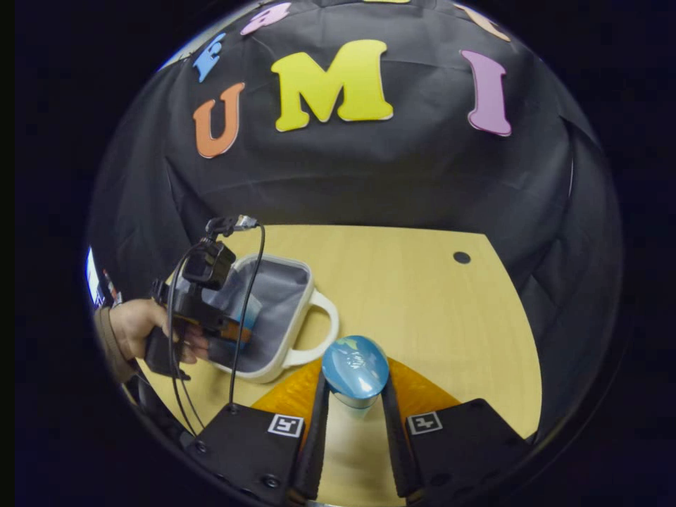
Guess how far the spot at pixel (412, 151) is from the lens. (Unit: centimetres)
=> About 54.3 centimetres.
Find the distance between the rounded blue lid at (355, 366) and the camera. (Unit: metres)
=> About 0.105 metres.
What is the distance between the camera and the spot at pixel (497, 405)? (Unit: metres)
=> About 0.229 metres.
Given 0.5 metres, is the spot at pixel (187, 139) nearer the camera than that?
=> No.
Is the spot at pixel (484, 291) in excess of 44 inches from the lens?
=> No.
